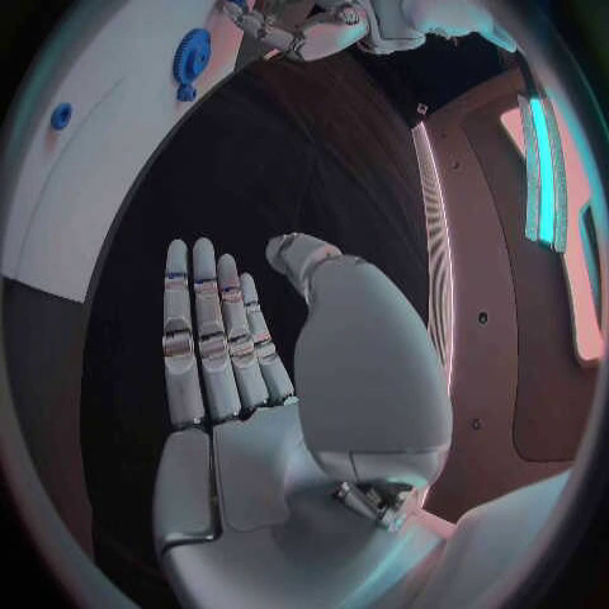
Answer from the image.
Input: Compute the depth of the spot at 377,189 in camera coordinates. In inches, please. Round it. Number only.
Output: 37
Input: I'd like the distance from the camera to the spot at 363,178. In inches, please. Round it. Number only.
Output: 34
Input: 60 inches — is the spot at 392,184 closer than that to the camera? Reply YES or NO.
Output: YES
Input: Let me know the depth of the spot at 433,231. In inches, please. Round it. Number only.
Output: 53
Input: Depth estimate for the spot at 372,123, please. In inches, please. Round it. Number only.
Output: 39
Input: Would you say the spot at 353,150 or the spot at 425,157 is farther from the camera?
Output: spot at 425,157
